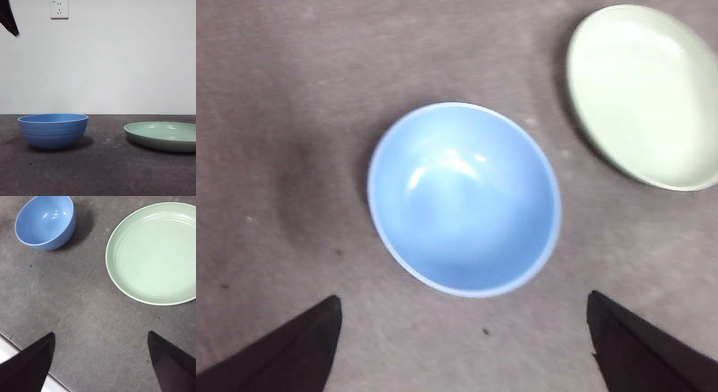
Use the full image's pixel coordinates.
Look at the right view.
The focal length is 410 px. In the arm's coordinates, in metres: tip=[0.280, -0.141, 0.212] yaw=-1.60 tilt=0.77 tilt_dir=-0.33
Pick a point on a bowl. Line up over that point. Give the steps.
Bowl: pixel (464, 199)
Where the gripper would land: (394, 339)
Error right in the image ≈ 0.048 m
Error up in the image ≈ 0.106 m
Image right, in the arm's axes = (cos(yaw), sin(yaw)) = (cos(-1.60), sin(-1.60)) = (-0.029, -1.000)
Image up, in the arm's axes = (-sin(yaw), cos(yaw)) = (1.000, -0.029)
Move = error right * image right + error up * image up = 0.048 * (-0.029, -1.000) + 0.106 * (1.000, -0.029) = (0.105, -0.051) m
Goal = tip + move = (0.280, -0.141) + (0.105, -0.051) = (0.385, -0.192) m
Distance to move = sqrt(0.105^2 + (-0.051)^2) = 0.117 m
Lined up before moving (within 0.02 m)? 0.117 >= 0.02, so no
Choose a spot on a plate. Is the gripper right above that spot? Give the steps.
Plate: pixel (655, 95)
Where the gripper would land: (394, 339)
Error right in the image ≈ 0.253 m
Error up in the image ≈ 0.243 m
Image right, in the arm's axes = (cos(yaw), sin(yaw)) = (cos(-1.60), sin(-1.60)) = (-0.029, -1.000)
Image up, in the arm's axes = (-sin(yaw), cos(yaw)) = (1.000, -0.029)
Move = error right * image right + error up * image up = 0.253 * (-0.029, -1.000) + 0.243 * (1.000, -0.029) = (0.236, -0.260) m
Goal = tip + move = (0.280, -0.141) + (0.236, -0.260) = (0.516, -0.401) m
Distance to move = sqrt(0.236^2 + (-0.260)^2) = 0.351 m
Lined up (within 0.02 m)? 0.351 >= 0.02, so no
